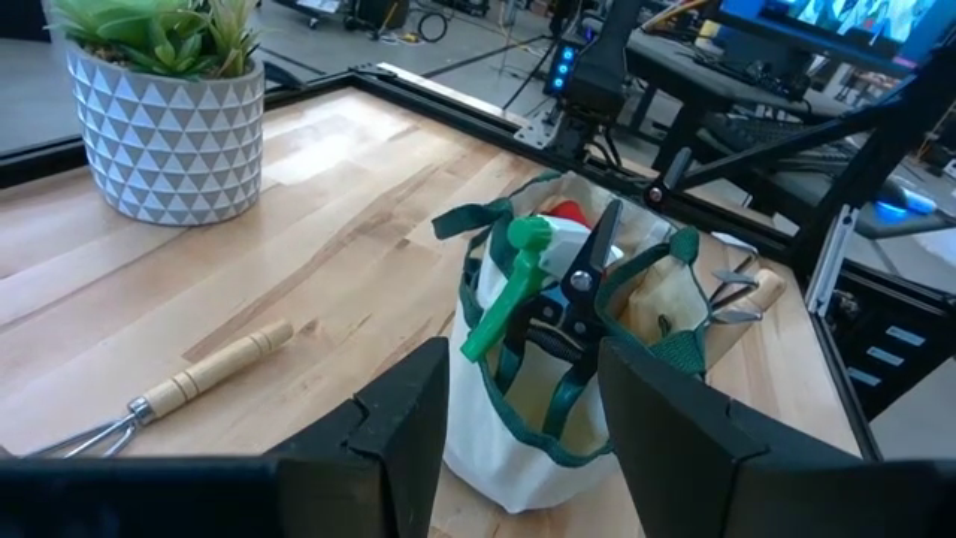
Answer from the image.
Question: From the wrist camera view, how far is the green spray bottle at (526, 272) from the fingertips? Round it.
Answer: 4 inches.

